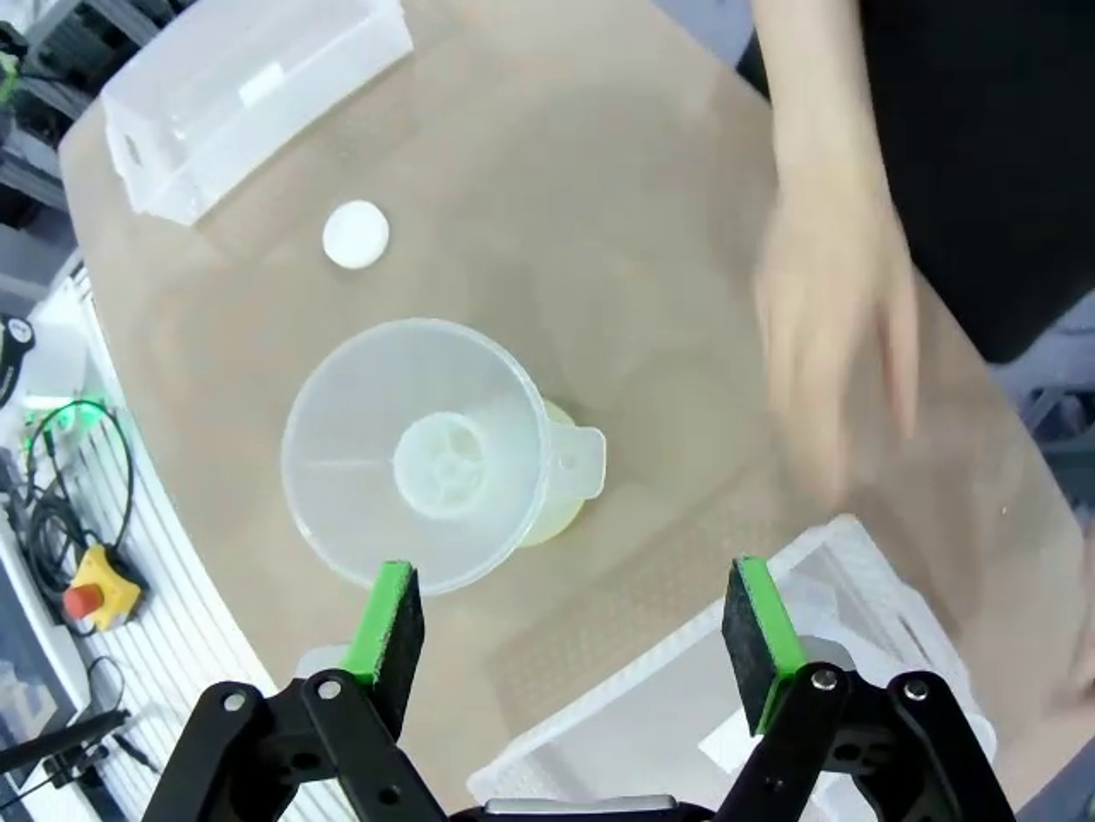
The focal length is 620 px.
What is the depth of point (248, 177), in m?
0.493
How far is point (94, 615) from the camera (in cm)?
56.2
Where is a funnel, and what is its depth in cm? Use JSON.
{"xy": [430, 459], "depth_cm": 26.9}
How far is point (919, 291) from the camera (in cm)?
40.4
